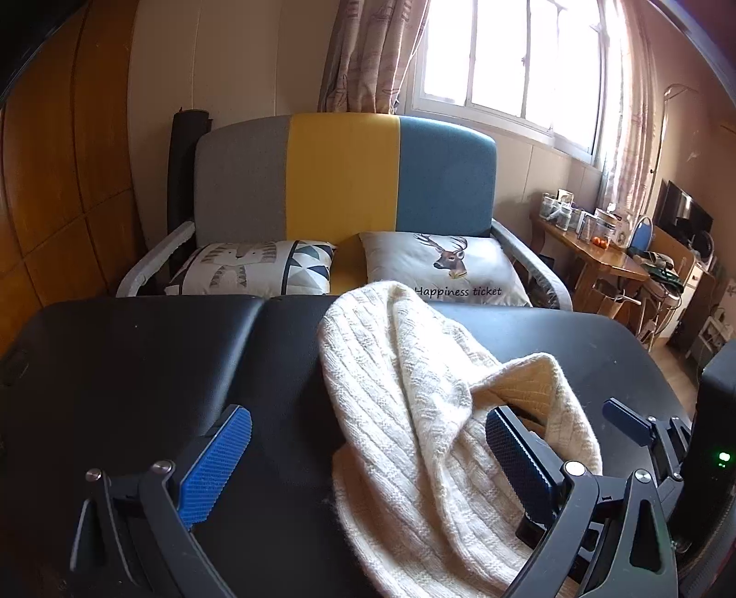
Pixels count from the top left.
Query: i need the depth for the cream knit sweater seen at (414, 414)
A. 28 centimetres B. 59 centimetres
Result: A.
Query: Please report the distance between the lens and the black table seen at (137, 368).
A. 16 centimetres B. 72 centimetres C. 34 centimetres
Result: C.
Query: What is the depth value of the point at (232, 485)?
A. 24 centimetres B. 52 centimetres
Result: A.
